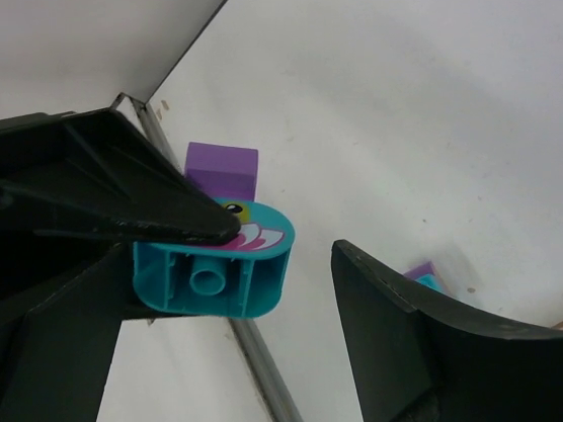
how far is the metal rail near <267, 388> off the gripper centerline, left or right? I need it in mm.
Right 30mm.
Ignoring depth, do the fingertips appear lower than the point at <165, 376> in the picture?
No.
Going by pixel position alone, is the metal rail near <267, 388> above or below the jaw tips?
Below.
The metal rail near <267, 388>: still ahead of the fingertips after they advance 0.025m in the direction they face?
Yes.
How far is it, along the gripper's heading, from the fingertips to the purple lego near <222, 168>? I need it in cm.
~4.1cm.
